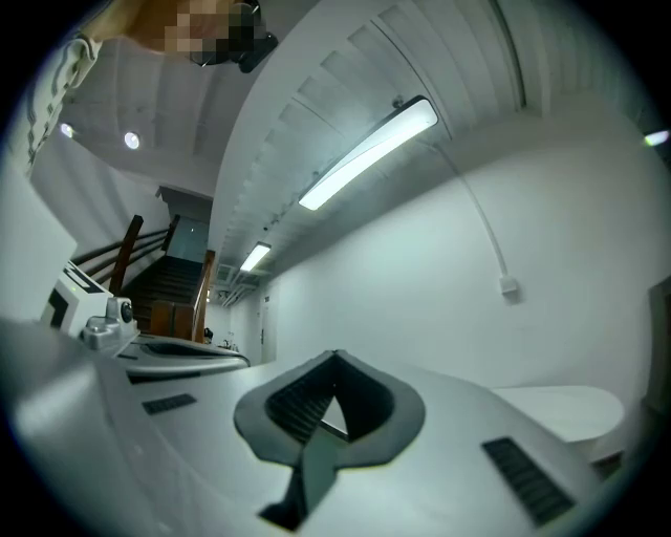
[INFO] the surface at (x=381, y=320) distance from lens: 1.2 m
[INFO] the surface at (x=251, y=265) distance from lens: 2.6 m
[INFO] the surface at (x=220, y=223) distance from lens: 1.6 m
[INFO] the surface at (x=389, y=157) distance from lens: 1.2 m
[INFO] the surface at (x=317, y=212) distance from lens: 1.9 m
